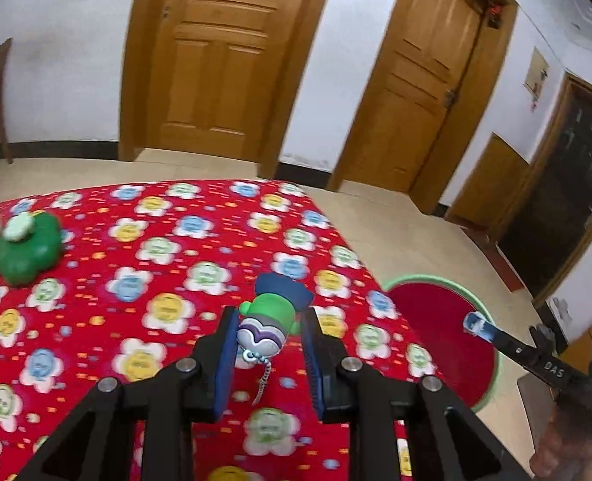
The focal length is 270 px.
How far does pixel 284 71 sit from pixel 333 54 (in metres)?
0.288

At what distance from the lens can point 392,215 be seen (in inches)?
69.63

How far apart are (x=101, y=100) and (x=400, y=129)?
1983mm

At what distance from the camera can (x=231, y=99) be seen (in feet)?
4.655

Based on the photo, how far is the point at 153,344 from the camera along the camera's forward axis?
0.166 metres

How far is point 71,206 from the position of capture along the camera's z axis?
23.4 centimetres

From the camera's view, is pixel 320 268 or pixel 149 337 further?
pixel 320 268

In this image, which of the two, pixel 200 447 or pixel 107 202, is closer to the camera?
pixel 200 447

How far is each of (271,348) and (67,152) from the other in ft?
6.161

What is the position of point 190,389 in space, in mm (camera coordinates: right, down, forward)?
(-30, 43, 64)

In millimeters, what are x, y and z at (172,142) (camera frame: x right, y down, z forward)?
(-790, -643, 1514)

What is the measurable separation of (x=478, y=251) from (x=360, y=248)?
1341 millimetres

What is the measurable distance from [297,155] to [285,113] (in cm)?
27.8

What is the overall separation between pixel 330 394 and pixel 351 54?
1535 mm

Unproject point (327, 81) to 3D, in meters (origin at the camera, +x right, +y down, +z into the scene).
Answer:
(0.186, -0.856, 1.253)

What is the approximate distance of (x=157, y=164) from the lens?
138.9 centimetres

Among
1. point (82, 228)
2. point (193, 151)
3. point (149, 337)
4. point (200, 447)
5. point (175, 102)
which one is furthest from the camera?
point (193, 151)

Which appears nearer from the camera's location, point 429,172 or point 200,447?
point 200,447

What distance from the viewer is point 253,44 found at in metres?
1.213

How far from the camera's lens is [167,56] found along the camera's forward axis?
3.772ft

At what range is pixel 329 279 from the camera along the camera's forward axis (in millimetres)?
276

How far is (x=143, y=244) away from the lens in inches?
9.18

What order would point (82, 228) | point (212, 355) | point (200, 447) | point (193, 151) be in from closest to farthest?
point (212, 355) < point (200, 447) < point (82, 228) < point (193, 151)
